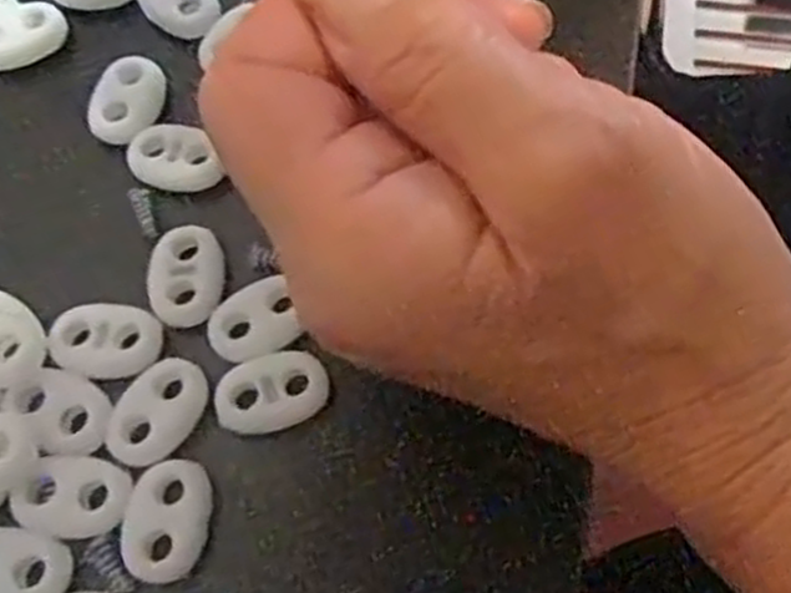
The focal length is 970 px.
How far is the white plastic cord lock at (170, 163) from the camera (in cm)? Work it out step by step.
Opposite edges: (126, 161), (220, 161)
True span ~ 2.2 cm
Span in the image = 220 - 126 = 94 px
Depth = focal length * true span / span in the image = 970 * 2.2 / 94 = 22.7 cm
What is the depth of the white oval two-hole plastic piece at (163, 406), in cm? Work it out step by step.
Opposite edges: (198, 366), (115, 459)
True span ~ 2.5 cm
Span in the image = sqrt((198 - 115)**2 + (459 - 366)**2) = 125 px
Depth = focal length * true span / span in the image = 970 * 2.5 / 125 = 19.4 cm
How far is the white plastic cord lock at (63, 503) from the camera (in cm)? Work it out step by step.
Opposite edges: (9, 498), (129, 498)
True span ~ 2.3 cm
Span in the image = 129 - 9 = 120 px
Depth = focal length * true span / span in the image = 970 * 2.3 / 120 = 18.6 cm
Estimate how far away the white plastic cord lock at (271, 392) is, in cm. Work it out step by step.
Opposite edges: (214, 408), (329, 380)
True span ~ 2.4 cm
Span in the image = sqrt((329 - 214)**2 + (408 - 380)**2) = 118 px
Depth = focal length * true span / span in the image = 970 * 2.4 / 118 = 19.7 cm
